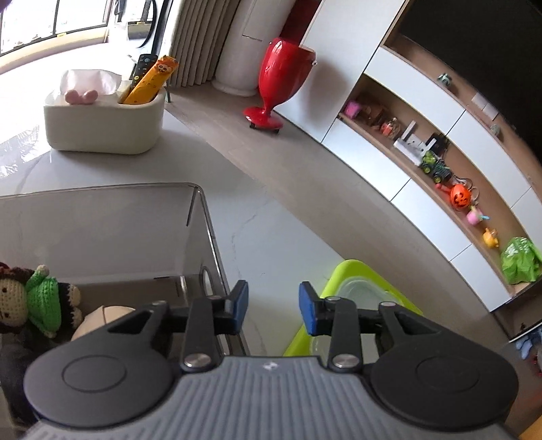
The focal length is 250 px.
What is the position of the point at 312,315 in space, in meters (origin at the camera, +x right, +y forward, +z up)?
(0.016, 0.092, -0.033)

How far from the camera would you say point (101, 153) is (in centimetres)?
37.3

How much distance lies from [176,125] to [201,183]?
0.637 feet

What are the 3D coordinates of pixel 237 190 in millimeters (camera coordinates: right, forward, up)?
(-60, 438, 69)

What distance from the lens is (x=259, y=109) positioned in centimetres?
141.0

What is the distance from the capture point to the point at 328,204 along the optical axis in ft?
3.873

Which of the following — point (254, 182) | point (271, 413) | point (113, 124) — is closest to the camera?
point (271, 413)

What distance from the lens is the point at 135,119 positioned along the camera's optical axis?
13.77 inches

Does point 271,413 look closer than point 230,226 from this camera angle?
Yes

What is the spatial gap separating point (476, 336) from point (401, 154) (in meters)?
1.211

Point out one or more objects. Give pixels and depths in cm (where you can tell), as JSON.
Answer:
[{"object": "lime green tray", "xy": [352, 271], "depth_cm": 39.8}, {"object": "smoky see-through storage bin", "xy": [102, 230]}, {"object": "white organiser", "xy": [102, 129], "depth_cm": 34.0}, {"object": "red goblet-shaped stand", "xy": [281, 78], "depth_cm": 113.7}, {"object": "green crocheted doll", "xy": [41, 298]}]

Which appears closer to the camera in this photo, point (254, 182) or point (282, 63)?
point (254, 182)

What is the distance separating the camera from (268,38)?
1.298 m

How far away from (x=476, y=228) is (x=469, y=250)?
0.190 meters

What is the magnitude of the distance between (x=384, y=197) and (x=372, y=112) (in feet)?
1.787

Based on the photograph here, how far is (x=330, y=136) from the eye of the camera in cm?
146.7

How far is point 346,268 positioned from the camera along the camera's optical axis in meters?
0.396

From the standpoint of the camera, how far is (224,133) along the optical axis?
124.0 cm
